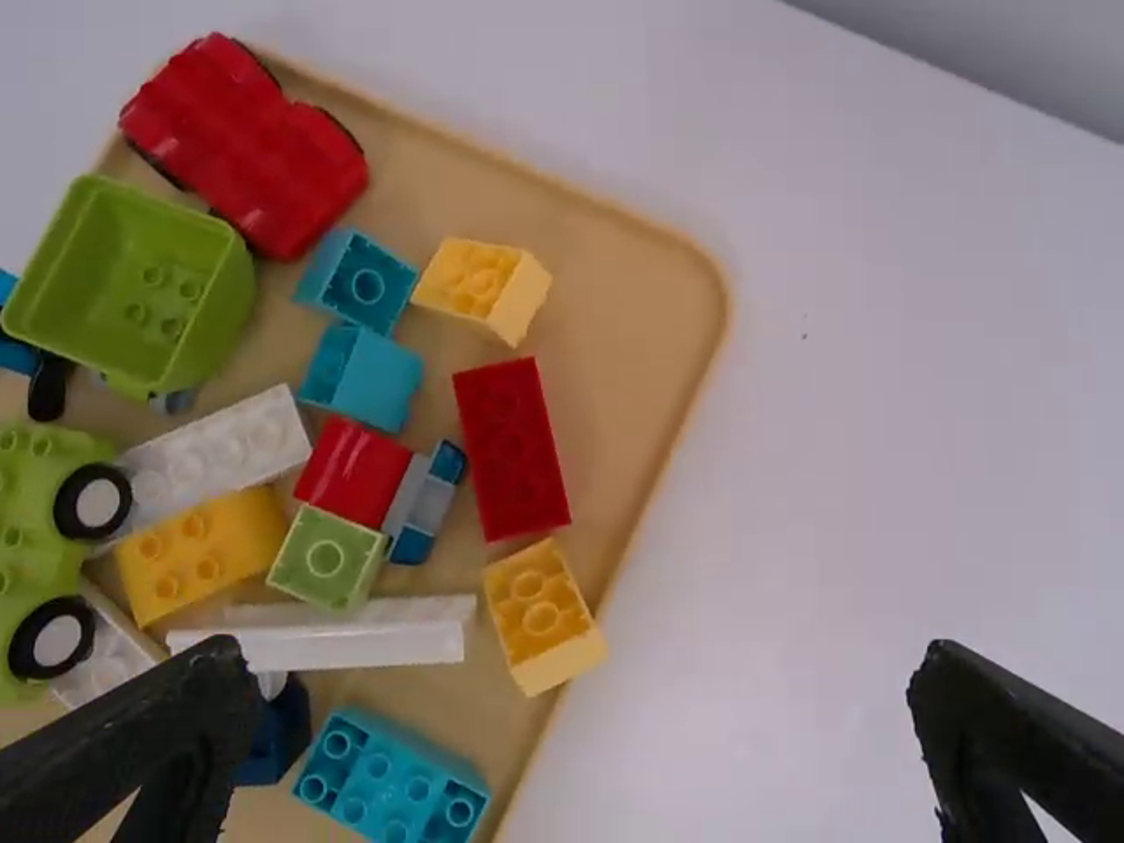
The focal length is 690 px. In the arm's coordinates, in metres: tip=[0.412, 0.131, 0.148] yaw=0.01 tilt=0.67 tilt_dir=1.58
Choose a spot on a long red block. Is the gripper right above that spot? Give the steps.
Long red block: pixel (510, 448)
Spot straight below the gripper: (578, 618)
Error right in the image: about -0.025 m
Error up in the image: about 0.060 m
Image right, in the arm's axes = (cos(yaw), sin(yaw)) = (cos(0.01), sin(0.01)) = (1.000, 0.010)
Image up, in the arm's axes = (-sin(yaw), cos(yaw)) = (-0.010, 1.000)
Move = error right * image right + error up * image up = -0.025 * (1.000, 0.010) + 0.060 * (-0.010, 1.000) = (-0.026, 0.060) m
New position = tip + move = (0.412, 0.131) + (-0.026, 0.060) = (0.386, 0.191) m
Length of the move = sqrt((-0.026)^2 + 0.060^2) = 0.065 m
Lined up (within 0.02 m)? 0.065 >= 0.02, so no
